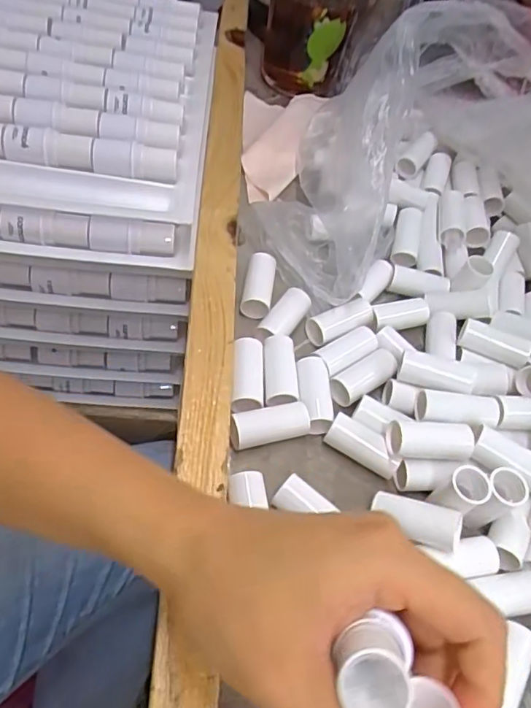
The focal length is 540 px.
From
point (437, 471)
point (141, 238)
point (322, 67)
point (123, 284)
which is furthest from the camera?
point (322, 67)

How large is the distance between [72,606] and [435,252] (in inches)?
15.77

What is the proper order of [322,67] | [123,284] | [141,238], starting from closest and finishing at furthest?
[141,238] < [123,284] < [322,67]

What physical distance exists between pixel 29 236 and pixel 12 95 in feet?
0.349

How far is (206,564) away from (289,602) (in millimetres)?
34

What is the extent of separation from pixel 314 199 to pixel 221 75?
193mm

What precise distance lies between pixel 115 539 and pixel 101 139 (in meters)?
0.283

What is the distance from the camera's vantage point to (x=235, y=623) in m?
0.173

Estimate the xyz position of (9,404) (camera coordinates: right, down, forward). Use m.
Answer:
(-0.115, 0.023, 0.241)

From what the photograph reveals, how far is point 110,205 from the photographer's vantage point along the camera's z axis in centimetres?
36.1

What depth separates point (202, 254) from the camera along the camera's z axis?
37.8cm

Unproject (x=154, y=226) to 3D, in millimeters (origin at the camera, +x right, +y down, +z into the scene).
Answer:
(-76, -87, 366)

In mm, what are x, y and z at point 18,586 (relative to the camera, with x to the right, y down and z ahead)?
(-174, 163, 377)

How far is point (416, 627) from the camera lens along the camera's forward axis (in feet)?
0.644

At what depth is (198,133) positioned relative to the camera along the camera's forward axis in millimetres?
430

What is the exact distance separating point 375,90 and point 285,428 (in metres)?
0.243

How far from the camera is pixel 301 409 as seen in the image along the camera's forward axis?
12.66 inches

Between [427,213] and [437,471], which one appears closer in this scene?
[437,471]

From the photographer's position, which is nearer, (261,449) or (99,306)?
(261,449)

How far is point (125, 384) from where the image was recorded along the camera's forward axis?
505 mm

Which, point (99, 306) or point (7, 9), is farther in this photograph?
point (7, 9)

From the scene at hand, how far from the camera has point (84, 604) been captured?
0.425 metres

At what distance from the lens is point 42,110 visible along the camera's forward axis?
374 millimetres
